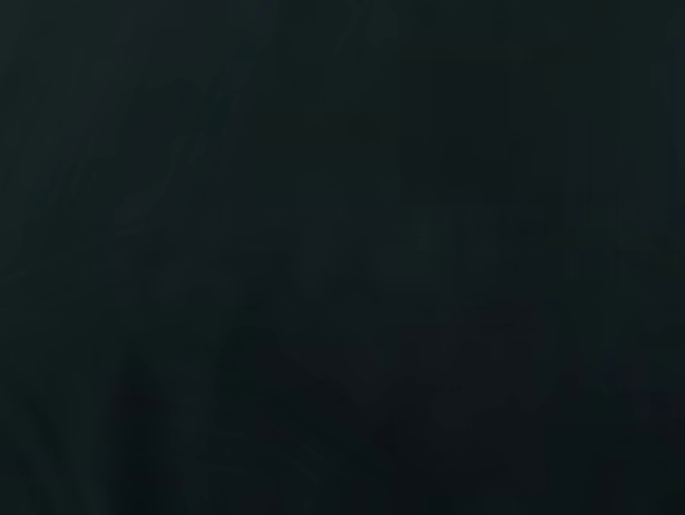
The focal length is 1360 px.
the surface at (405, 223) → the surface at (25, 304) length ... 0.102m
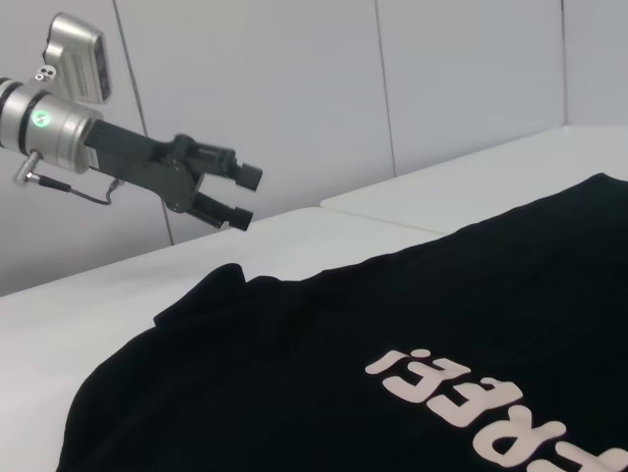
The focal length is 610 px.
the surface at (294, 134) → the surface at (541, 414) length ... 0.683m
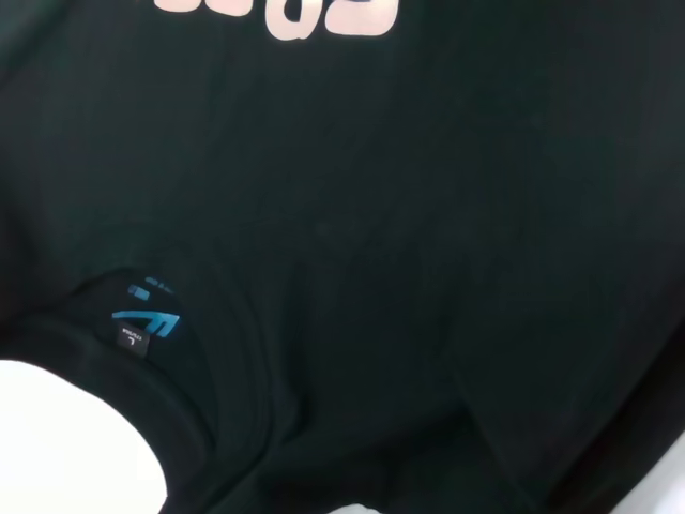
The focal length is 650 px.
the surface at (119, 115) → the surface at (545, 145) length ... 0.228m
